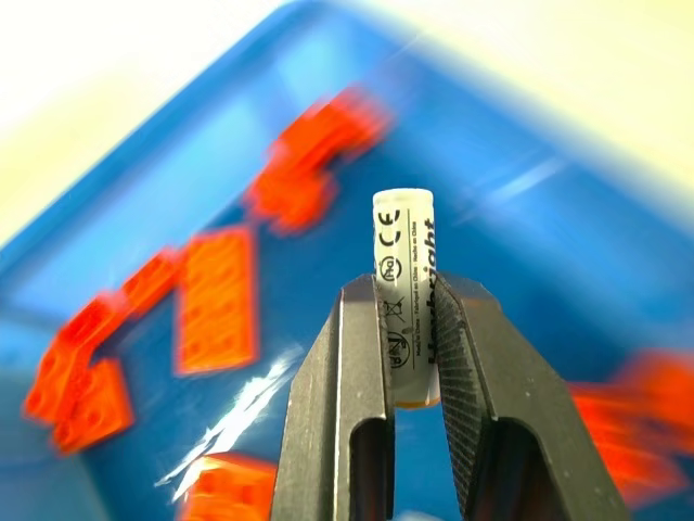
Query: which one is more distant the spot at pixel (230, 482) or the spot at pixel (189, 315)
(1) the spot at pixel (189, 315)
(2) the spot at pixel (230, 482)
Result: 1
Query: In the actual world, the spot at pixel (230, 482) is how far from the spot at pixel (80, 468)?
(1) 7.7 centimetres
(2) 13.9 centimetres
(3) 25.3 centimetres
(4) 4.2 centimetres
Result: 1
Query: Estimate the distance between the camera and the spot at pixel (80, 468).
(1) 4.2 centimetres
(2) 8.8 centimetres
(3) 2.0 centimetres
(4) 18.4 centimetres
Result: 4
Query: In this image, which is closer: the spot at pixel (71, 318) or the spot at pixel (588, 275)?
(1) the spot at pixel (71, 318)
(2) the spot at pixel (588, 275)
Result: 2
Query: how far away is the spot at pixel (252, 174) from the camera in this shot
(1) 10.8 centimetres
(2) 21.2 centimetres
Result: 2
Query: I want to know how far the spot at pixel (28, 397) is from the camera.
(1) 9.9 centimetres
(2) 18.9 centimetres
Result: 2
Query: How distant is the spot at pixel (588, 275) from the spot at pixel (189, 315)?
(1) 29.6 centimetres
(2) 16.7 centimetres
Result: 2
